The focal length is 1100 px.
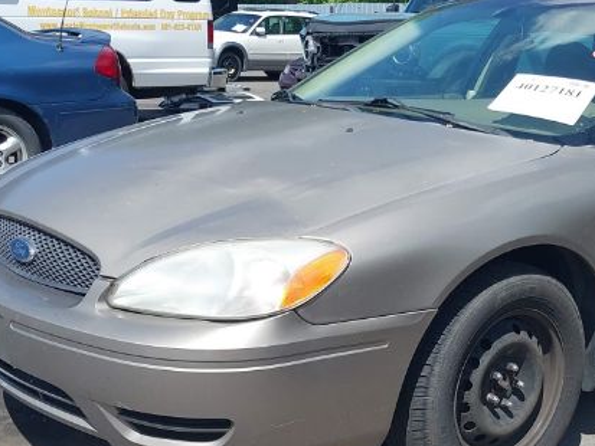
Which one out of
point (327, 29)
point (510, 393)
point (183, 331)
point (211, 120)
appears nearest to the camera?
point (183, 331)

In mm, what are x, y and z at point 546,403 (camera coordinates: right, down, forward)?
(842, 610, 3635)

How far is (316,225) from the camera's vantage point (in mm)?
3159

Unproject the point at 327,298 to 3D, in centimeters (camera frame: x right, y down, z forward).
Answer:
(8, 21, 303)

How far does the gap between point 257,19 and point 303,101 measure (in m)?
20.6

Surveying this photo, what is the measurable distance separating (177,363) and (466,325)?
89 cm

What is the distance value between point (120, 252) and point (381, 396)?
2.81ft

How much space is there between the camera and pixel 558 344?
360 cm

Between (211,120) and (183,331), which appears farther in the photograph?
(211,120)

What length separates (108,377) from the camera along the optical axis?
3.07 metres

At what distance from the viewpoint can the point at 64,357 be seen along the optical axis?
10.4 ft

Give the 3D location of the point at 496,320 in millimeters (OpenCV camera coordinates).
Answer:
(621, 303, 3393)

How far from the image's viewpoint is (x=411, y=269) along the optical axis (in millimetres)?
3147

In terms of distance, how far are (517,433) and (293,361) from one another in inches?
39.4

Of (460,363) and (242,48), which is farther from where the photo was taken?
(242,48)

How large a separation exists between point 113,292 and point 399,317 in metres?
0.81

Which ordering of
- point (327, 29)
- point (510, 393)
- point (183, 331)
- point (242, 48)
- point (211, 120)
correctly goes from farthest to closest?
1. point (242, 48)
2. point (327, 29)
3. point (211, 120)
4. point (510, 393)
5. point (183, 331)

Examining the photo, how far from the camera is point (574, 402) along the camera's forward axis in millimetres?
3687

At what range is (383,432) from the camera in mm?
3251

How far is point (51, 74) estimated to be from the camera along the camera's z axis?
25.4 ft

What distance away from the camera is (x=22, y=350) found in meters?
3.32

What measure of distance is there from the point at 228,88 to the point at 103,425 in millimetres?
16655

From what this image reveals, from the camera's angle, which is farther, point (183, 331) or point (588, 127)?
point (588, 127)
